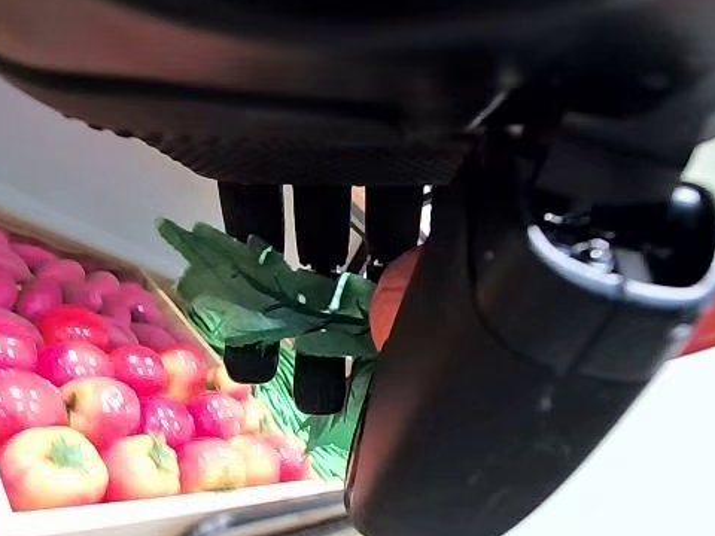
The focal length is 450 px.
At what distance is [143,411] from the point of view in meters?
0.437

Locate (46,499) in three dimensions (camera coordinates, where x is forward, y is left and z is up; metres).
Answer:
(0.286, 0.201, -0.150)

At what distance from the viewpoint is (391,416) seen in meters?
0.074

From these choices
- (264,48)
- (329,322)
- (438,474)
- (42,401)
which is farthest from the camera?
(42,401)

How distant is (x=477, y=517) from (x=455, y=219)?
5.3 centimetres

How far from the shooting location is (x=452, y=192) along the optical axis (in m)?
0.065

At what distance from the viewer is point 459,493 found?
74 mm

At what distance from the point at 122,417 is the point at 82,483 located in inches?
3.51

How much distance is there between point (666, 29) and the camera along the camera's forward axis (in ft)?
0.148

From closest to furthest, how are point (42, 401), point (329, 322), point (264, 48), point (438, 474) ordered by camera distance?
1. point (264, 48)
2. point (438, 474)
3. point (329, 322)
4. point (42, 401)

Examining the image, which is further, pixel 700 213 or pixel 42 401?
pixel 42 401

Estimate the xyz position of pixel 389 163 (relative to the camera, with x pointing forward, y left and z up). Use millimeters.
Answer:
(77, -5, 18)

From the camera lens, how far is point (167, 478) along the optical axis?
36.6 cm

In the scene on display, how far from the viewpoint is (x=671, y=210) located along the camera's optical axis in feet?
0.190

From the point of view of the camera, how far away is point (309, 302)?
0.126 m

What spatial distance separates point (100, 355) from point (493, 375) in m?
0.497

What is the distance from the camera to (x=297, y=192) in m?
0.129

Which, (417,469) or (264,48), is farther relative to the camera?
(417,469)

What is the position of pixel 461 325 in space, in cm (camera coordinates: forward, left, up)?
(6.0, -1.4, -0.8)

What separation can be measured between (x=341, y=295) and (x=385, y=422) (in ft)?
0.175

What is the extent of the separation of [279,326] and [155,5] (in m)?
0.094

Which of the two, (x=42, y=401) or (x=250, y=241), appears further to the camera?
(x=42, y=401)
